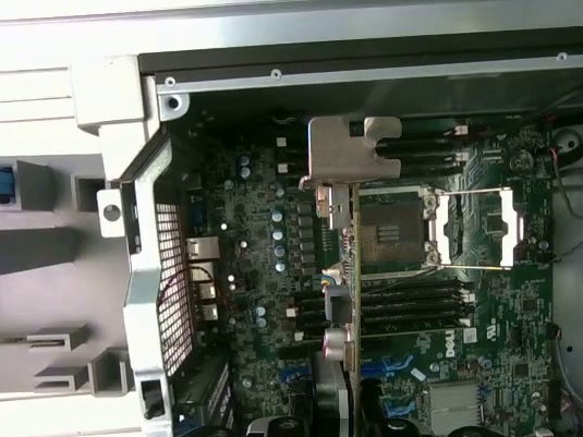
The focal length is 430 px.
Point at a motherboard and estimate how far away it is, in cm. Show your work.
Location: (454, 318)
Opposite edges: (193, 281), (551, 281)
Apparent size = 551 - 193 = 358 px
True size ≈ 30.4 cm
Depth = focal length * true size / apparent size = 430 * 30.4 / 358 = 36.5 cm
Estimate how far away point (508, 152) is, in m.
0.354
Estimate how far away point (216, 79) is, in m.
0.200
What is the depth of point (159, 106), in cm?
20.3
